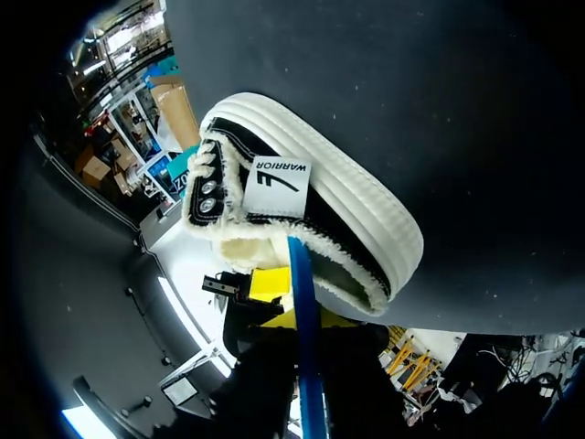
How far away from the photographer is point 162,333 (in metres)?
2.540

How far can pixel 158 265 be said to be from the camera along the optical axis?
3071mm

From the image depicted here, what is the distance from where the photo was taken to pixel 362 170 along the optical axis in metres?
0.109

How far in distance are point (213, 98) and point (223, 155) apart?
0.599ft

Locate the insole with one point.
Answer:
[301, 274]

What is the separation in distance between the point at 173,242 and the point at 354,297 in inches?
167.98

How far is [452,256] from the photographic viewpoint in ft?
0.286

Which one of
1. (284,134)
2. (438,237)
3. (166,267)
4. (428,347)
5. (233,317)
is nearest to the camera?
(438,237)

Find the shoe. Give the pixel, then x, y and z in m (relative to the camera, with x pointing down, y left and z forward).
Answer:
(338,209), at (-0.013, -0.019, 0.107)

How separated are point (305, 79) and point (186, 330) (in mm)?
3963

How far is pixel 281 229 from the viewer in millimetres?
108

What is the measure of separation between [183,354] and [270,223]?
402.3cm

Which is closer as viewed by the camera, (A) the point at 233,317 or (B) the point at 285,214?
(B) the point at 285,214

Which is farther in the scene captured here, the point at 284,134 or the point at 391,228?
the point at 284,134

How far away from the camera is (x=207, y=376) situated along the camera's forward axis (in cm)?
244.8

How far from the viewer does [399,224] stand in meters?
0.098

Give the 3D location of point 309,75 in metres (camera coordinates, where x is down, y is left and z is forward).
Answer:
(-0.092, -0.003, 0.084)

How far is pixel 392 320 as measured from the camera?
0.713 ft

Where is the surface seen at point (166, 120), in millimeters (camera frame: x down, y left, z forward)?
(-514, 629, 588)
